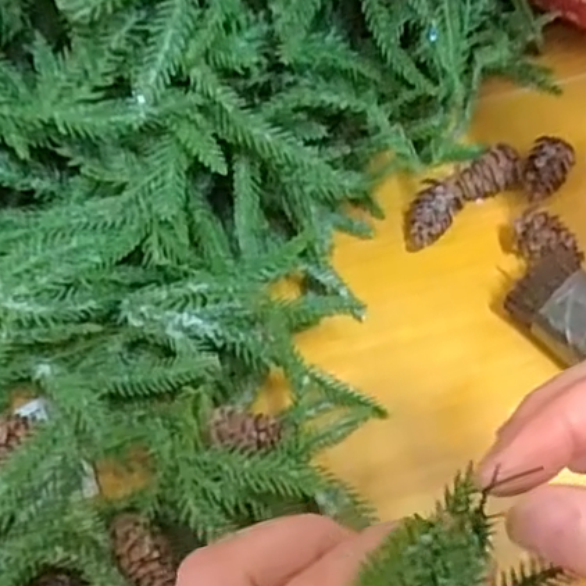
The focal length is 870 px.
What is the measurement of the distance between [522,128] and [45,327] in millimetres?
262

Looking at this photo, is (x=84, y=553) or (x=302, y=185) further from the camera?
(x=302, y=185)

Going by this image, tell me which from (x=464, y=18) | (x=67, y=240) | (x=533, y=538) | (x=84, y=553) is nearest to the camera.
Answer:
(x=533, y=538)

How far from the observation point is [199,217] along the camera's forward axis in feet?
1.25

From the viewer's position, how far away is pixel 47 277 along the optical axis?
36.7 centimetres

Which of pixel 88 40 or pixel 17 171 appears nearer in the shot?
pixel 88 40

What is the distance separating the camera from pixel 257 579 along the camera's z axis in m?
0.18

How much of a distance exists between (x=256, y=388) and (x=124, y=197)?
0.10 m

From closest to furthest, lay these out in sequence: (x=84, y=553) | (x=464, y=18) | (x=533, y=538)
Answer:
1. (x=533, y=538)
2. (x=84, y=553)
3. (x=464, y=18)

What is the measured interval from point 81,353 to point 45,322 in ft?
0.08

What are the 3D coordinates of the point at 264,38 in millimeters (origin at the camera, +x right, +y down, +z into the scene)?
(-11, -103, 370)

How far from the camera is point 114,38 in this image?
1.155 ft

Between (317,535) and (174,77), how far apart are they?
21.3 centimetres

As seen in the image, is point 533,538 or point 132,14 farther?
point 132,14

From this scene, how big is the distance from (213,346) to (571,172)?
217 mm

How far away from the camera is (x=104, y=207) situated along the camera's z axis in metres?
0.39

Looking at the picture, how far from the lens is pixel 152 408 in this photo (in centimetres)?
35.3

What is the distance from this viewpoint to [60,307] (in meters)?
0.37

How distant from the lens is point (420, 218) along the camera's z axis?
425 mm

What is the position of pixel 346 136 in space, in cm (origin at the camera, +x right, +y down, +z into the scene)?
(2.6, -7.2, 41.6)

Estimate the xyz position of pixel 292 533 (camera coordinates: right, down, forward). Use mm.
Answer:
(0, 52, 187)

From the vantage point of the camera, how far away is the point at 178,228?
0.38m

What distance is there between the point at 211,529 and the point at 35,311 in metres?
0.12
